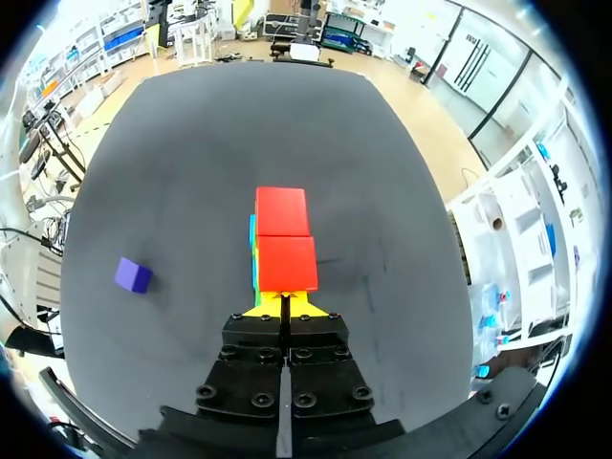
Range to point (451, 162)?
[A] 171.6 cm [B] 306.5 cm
A
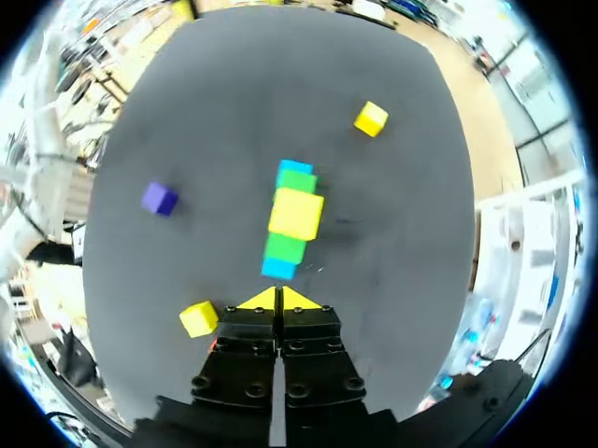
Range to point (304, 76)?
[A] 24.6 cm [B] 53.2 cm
A
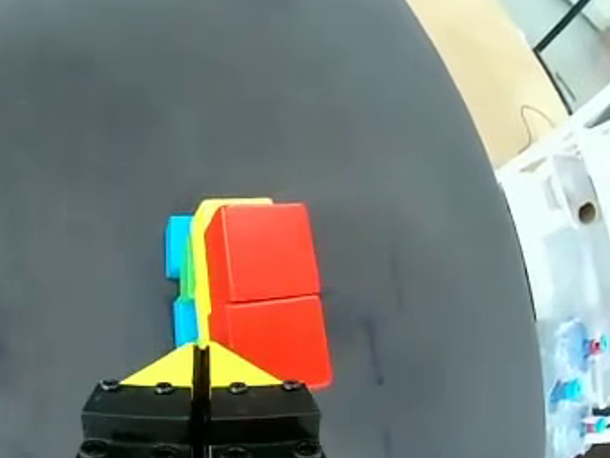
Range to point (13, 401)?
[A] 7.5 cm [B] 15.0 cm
B
